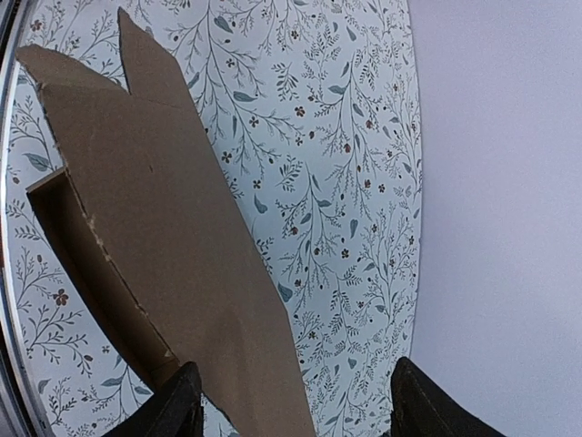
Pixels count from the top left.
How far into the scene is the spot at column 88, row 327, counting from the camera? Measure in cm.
28.6
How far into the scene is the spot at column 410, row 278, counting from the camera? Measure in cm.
61.7
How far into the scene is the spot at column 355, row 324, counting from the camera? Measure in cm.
52.7
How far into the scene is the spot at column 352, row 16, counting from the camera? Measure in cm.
49.3
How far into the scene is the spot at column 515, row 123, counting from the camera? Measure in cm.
44.8
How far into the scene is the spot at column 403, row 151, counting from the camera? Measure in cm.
58.2
